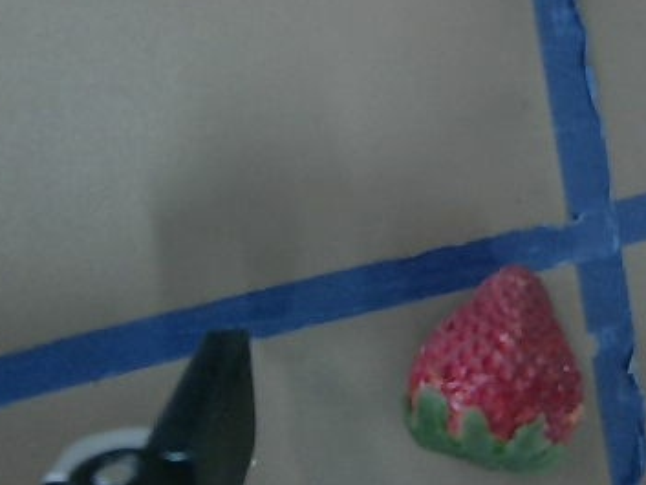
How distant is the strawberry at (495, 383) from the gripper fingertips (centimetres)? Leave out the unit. 1.5
